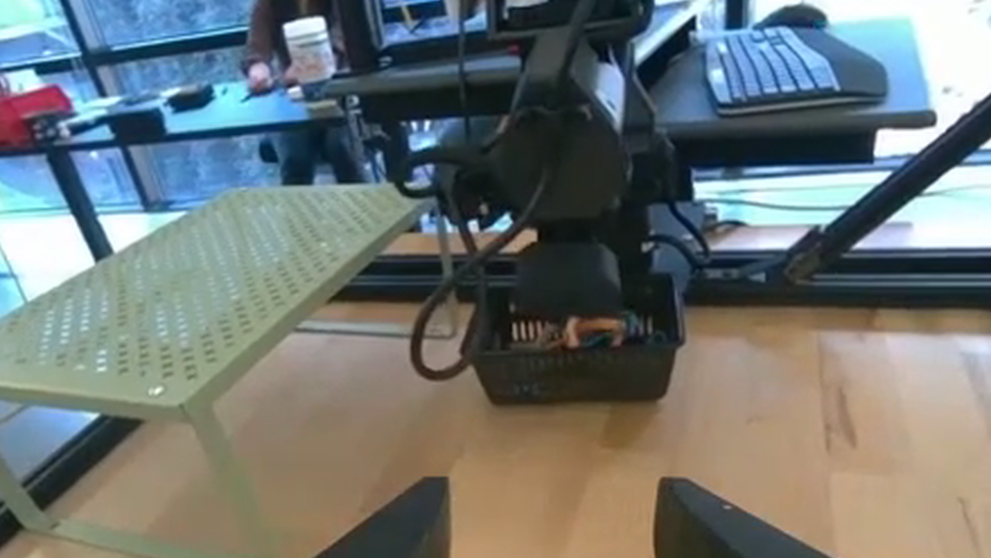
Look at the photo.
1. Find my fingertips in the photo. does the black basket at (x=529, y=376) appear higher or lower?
The black basket at (x=529, y=376) is higher in the photo.
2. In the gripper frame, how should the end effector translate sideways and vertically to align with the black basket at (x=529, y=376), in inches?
You'd move 0.8 in to the right and 4.6 in down.
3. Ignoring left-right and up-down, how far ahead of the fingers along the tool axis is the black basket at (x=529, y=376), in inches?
Roughly 15.5 in ahead of the tips.
